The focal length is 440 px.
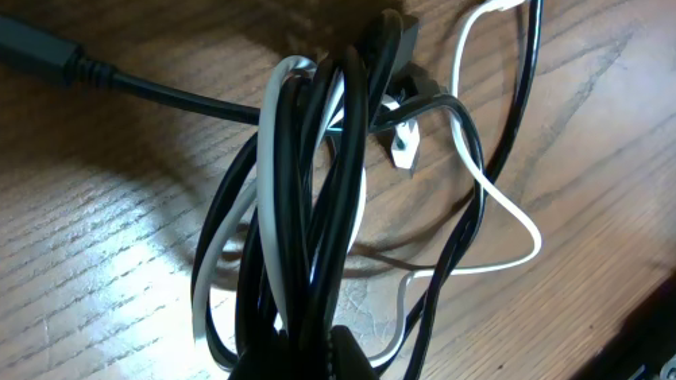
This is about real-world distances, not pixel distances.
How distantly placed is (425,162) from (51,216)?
0.136 meters

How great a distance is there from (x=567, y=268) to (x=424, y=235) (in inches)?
4.51

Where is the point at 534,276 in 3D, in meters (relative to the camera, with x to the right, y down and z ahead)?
(0.106, 0.047, 0.245)

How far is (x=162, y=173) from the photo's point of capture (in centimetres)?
13.3

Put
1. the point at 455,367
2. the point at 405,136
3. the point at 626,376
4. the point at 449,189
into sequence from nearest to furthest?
the point at 405,136 < the point at 449,189 < the point at 455,367 < the point at 626,376

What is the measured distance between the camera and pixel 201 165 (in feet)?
0.456

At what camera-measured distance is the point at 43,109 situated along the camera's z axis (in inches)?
4.44

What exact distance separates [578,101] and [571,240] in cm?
7.9

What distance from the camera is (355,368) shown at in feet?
0.234

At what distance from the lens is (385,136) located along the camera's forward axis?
0.172m

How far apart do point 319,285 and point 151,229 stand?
76 millimetres

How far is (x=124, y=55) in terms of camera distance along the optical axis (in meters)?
0.120

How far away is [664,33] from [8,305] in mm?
317

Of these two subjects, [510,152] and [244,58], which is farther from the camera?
[510,152]

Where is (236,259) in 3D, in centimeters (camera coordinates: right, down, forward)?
(-3.6, 2.5, 15.4)

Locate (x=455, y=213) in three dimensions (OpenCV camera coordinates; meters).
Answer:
(0.052, 0.011, 0.202)

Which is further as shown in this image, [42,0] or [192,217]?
[192,217]

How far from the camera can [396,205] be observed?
18.3 centimetres

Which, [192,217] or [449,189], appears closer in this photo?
[192,217]

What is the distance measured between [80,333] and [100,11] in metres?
0.098

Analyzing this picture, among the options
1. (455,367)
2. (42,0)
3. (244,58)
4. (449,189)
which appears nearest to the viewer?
(42,0)

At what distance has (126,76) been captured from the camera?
119mm

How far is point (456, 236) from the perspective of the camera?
20.2 centimetres
